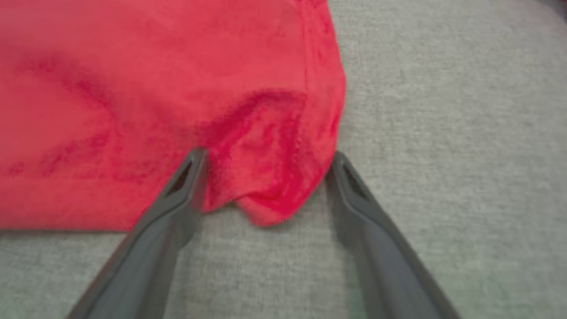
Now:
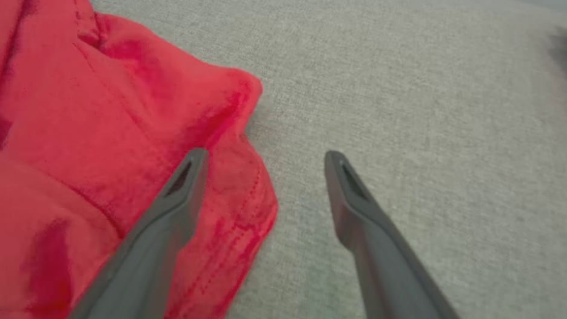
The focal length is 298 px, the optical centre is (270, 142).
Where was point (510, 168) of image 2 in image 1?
[498, 78]
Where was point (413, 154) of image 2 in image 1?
[391, 90]
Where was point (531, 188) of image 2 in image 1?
[527, 91]
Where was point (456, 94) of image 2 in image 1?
[417, 23]
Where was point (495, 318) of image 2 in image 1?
[543, 237]
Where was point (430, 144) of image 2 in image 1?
[407, 76]
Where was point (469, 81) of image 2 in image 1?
[425, 10]
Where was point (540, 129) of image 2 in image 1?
[512, 35]
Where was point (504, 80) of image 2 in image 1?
[459, 1]
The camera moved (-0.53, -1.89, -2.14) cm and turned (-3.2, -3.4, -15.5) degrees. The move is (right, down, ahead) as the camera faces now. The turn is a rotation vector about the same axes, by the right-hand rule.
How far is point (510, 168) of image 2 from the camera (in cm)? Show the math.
Same point in image 1: (498, 78)
Lens distortion: small
With the camera's turn undone = (498, 78) rotated by (3.2, 3.4, 15.5) degrees = (541, 127)
Disparity in y = 127 − 168 = -41 px
Pixels from centre = 127 − 142 = -15 px
Depth = (focal length × move down − pixels from centre × move ahead) / disparity = (298 × (-1.89) − (-15) × (-2.14)) / (-41) = (-563.22 − 32.1) / (-41) = -595.32 / (-41) = 14.5 cm
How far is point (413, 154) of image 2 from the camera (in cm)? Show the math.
Same point in image 1: (391, 90)
Lens distortion: small
With the camera's turn undone = (391, 90) rotated by (3.2, 3.4, 15.5) degrees = (425, 109)
Disparity in y = 109 − 154 = -45 px
Pixels from centre = 109 − 142 = -33 px
Depth = (focal length × move down − pixels from centre × move ahead) / disparity = (298 × (-1.89) − (-33) × (-2.14)) / (-45) = (-563.22 − 70.62) / (-45) = -633.84 / (-45) = 14.1 cm
